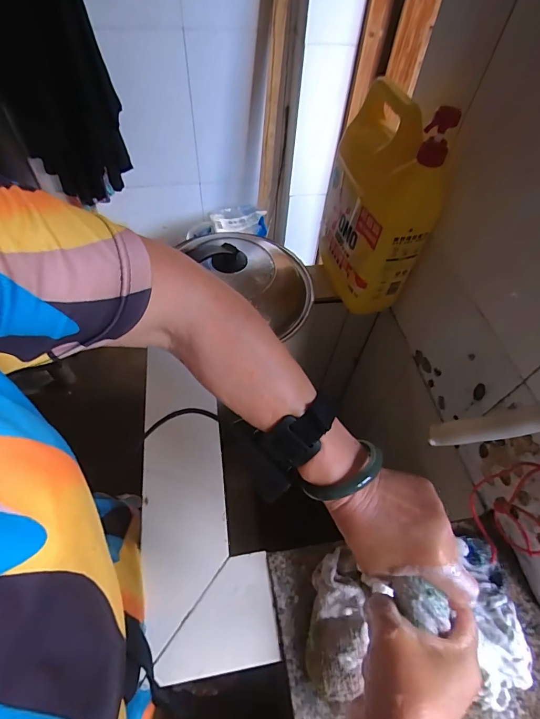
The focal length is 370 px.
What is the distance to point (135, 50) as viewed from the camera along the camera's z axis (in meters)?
0.987

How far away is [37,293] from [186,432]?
36.5 centimetres

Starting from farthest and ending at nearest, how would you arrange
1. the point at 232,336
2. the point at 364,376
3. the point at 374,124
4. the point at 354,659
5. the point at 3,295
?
the point at 364,376 > the point at 374,124 > the point at 354,659 > the point at 232,336 > the point at 3,295

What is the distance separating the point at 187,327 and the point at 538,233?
2.373ft

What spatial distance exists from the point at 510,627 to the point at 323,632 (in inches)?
7.59

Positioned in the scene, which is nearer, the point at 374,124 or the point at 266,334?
the point at 266,334

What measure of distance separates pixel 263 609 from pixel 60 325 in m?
0.393

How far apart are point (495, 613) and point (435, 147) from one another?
538mm

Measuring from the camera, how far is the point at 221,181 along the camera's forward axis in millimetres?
1437

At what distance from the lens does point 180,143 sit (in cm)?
127.4

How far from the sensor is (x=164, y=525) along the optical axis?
469mm

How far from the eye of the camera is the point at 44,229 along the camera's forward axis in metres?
0.180

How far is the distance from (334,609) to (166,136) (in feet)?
4.541

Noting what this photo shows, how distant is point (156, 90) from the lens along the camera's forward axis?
1105 millimetres

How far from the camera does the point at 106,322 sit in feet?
0.706

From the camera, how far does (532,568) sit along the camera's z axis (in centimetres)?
44.8

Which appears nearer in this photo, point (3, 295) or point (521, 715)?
point (3, 295)

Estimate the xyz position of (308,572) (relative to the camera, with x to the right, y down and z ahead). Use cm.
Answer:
(4.5, 25.4, 44.7)

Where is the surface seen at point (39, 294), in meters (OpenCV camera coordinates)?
(-0.110, -0.031, 0.179)

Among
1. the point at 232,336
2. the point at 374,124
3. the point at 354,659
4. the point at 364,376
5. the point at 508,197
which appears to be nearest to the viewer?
the point at 232,336

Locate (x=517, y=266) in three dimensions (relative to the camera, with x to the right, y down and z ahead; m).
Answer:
(0.482, -0.182, 0.730)

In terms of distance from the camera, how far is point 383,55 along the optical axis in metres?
1.225

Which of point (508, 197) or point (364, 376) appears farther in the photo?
point (364, 376)
